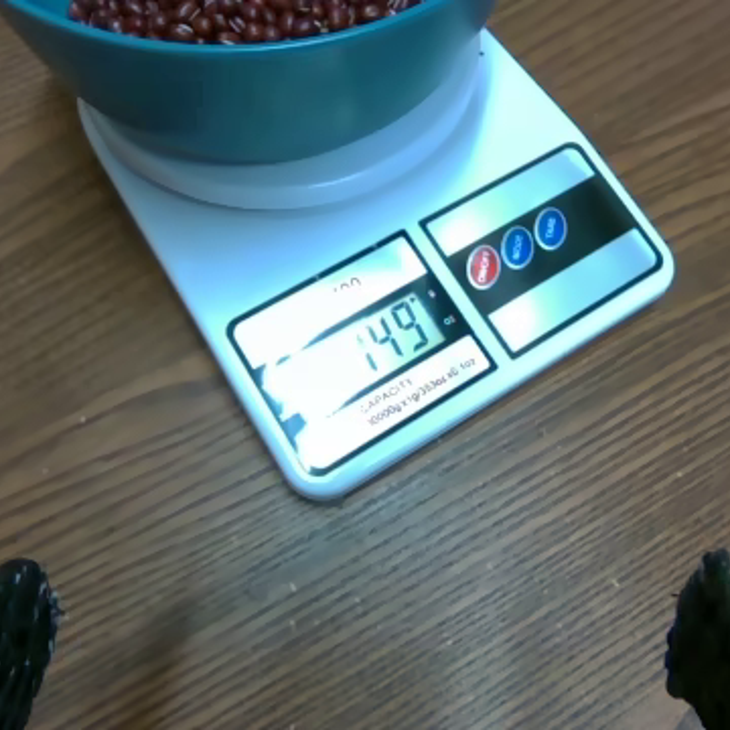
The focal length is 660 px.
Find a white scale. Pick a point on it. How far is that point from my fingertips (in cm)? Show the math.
Where the fingertips would meet: pixel (369, 600), depth ≈ 9.5 cm
White scale: pixel (402, 266), depth ≈ 21.5 cm
Forward = object depth − fingertip depth = 21.5 − 9.5 = 12.0 cm
Right of the fingertips ≈ 1.0 cm
Down from the fingertips ≈ -6.6 cm
Total distance = √(forward² + right² + down²) = √(12.0² + 1.0² + (-6.6)²) = 13.7 cm
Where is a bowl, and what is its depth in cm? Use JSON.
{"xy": [258, 102], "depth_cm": 15.9}
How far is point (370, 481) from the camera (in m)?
0.210
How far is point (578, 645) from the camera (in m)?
0.194
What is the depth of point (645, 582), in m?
0.201
